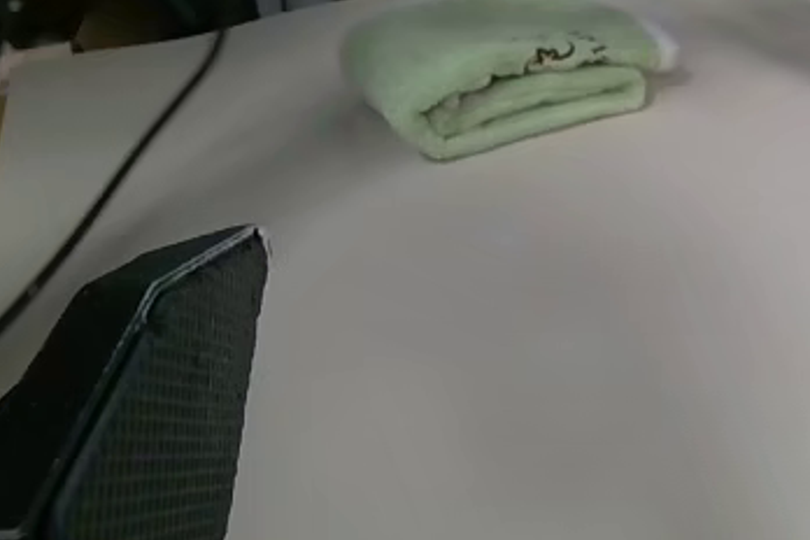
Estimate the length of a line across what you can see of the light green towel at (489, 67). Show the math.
True size ≈ 15.5 cm
Edge pixels: (369, 100), (645, 25)
Size in pixels = sqrt((645 - 369)^2 + (100 - 25)^2) = 286 px
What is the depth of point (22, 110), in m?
0.557
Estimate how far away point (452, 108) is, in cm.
44.6
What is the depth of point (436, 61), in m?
0.461
